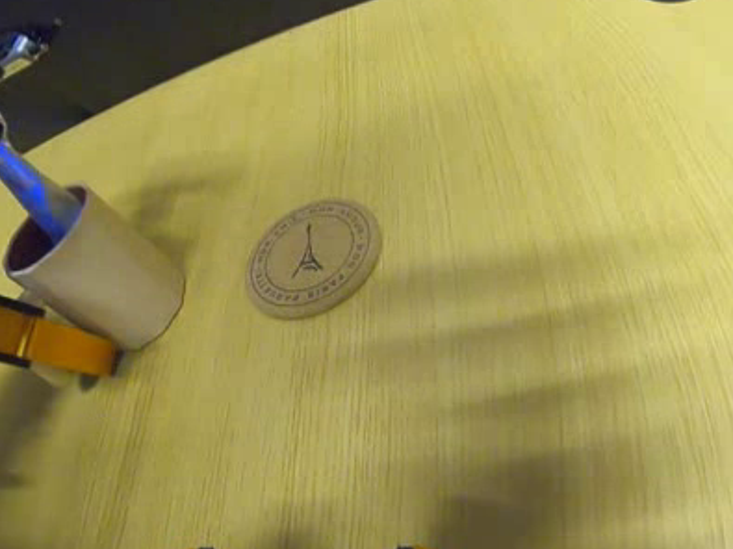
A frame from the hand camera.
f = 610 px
Find the distance between the cup at pixel 101,268 and the camera. Measure in inches. Tell me briefly. Estimated at 12.8 in.
I want to know how far the counter at pixel 681,358 is from the camera. Measure in inches. Tell me briefly. Approximately 8.8 in.
distance from camera to the coaster at pixel 312,260? Measure in inches. Tell me briefly. Roughly 13.8 in from the viewpoint.
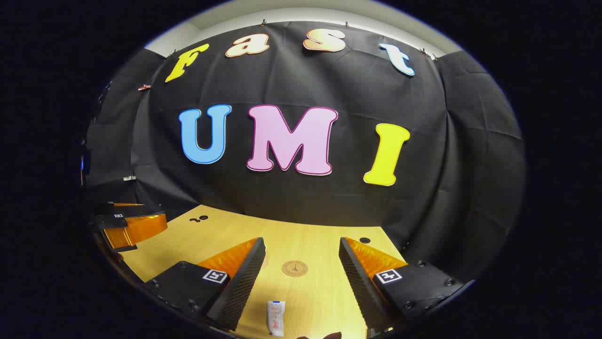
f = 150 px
Find the distance between the round wooden coaster at pixel 295,268 and the camera. Measure in inches. Tell me briefly. Estimated at 16.4 in.
I want to know how far the point at 208,262 is from the camera. Measure in inches. Tell me briefly. Approximately 3.2 in.
distance from camera to the desktop at pixel 225,235? Measure in inches. Tell me briefly. Roughly 22.0 in from the viewpoint.
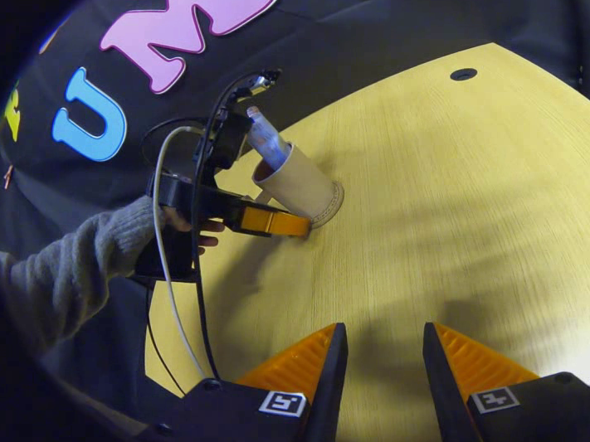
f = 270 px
Find the distance between the point at 295,258 and the camera. Measure in inches. Tell me briefly. Estimated at 14.7 in.
I want to know how far the round coaster at pixel 331,208 is from the camera. Measure in inches. Tell me briefly. Approximately 14.5 in.
distance from camera to the point at 257,293? Measure in inches. Tell me briefly. Roughly 15.5 in from the viewpoint.
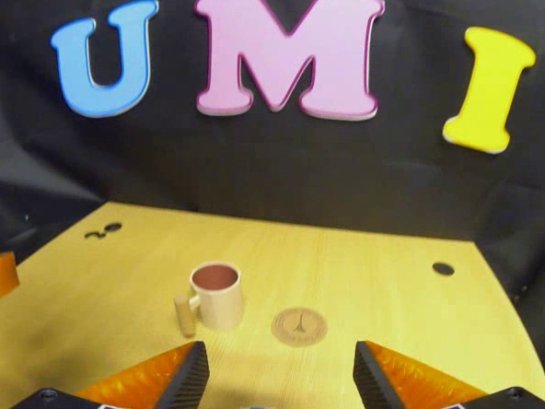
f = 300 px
Find the distance between the coaster at pixel 298,327 and the camera. Measure in inches. Tell me briefly. Estimated at 16.6 in.
I want to know how far the cup at pixel 218,297 is from the camera. Measure in inches. Tell me briefly. Approximately 15.2 in.
distance from camera to the point at 436,177? Measure in inches. Tell me briefly. Roughly 22.4 in from the viewpoint.
